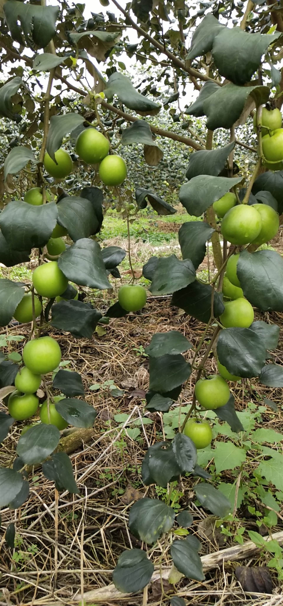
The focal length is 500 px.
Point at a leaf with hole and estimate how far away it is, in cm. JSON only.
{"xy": [204, 192], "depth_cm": 56.7}
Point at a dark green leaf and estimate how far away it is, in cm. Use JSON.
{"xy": [232, 103], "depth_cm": 56.8}
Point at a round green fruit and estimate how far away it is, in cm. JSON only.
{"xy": [241, 225], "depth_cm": 57.0}
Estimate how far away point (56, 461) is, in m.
0.753
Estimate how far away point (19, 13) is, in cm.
65.2
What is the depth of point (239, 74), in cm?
56.6
